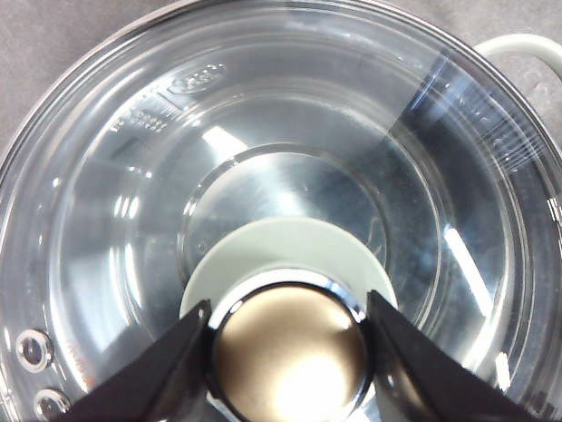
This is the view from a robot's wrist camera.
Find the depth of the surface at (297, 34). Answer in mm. 162 mm
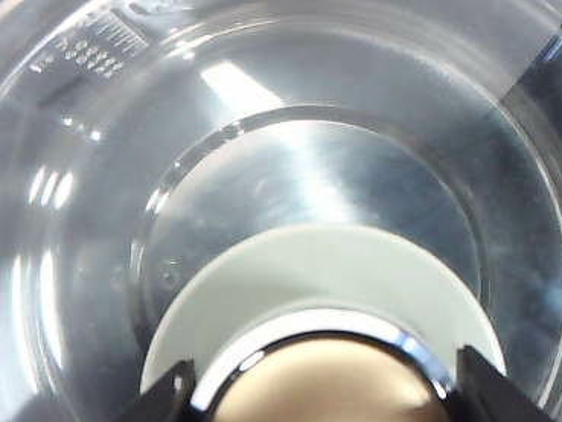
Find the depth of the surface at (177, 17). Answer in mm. 187 mm
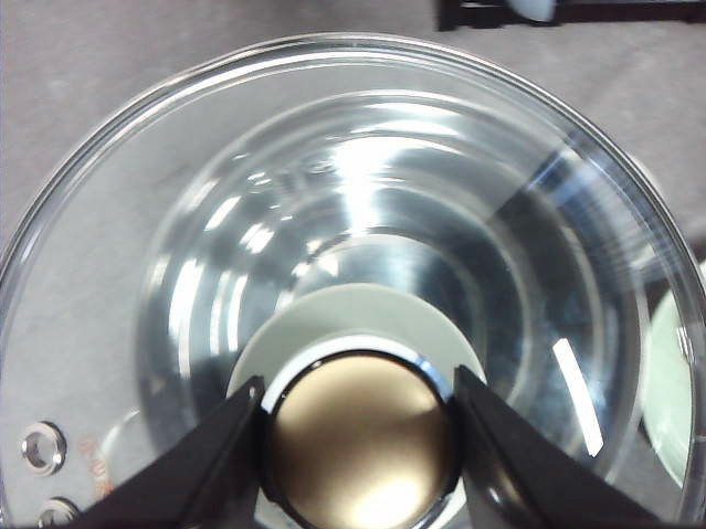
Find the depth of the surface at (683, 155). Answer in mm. 380 mm
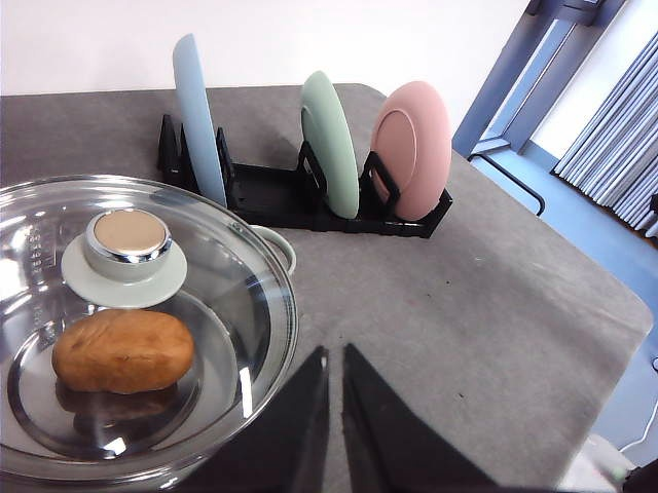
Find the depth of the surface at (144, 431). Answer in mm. 359 mm
